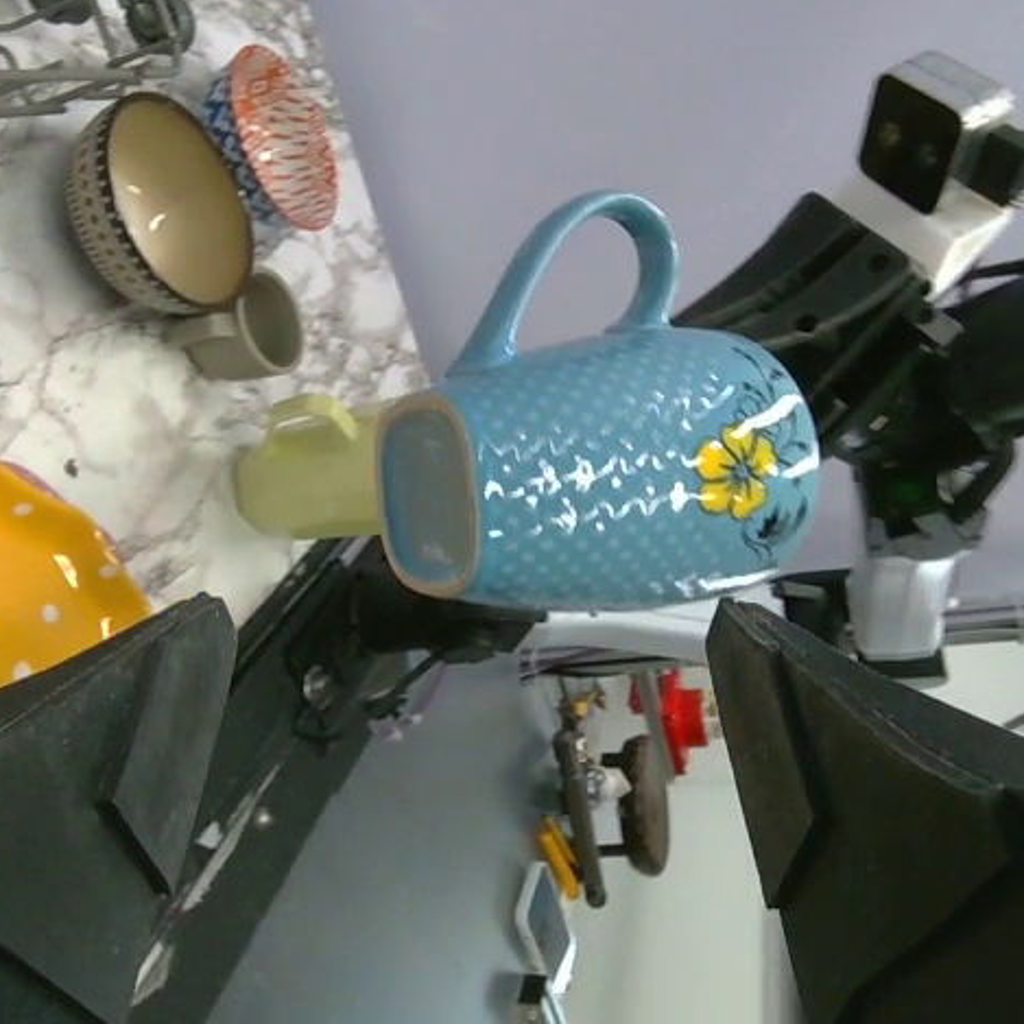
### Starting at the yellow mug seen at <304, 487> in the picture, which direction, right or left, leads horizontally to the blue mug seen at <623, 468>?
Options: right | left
right

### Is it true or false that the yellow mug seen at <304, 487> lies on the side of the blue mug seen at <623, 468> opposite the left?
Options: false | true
false

